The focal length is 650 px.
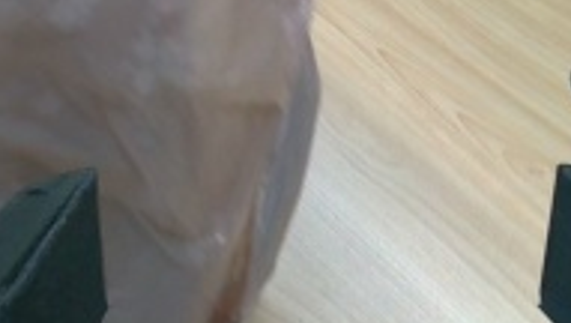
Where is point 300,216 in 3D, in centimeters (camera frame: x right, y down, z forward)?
(0.8, 3.2, 38.1)

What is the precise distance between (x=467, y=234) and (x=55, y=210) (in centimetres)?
32.8

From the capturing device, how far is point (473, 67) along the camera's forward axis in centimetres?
46.2

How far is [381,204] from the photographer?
1.282ft

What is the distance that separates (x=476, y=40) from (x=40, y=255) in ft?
1.47

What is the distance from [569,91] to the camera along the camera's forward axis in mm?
451

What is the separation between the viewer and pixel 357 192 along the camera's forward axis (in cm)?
39.6

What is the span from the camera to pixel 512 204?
1.294ft

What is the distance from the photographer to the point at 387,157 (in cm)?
41.2

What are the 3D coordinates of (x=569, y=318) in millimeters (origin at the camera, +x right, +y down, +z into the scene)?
(40, 22, 93)

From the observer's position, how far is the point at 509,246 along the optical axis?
0.38 meters

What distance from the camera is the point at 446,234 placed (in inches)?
14.99

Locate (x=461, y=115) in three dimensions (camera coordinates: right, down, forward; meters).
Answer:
(0.116, -0.031, 0.435)

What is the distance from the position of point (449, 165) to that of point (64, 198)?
0.35 m

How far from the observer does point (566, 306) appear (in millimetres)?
94
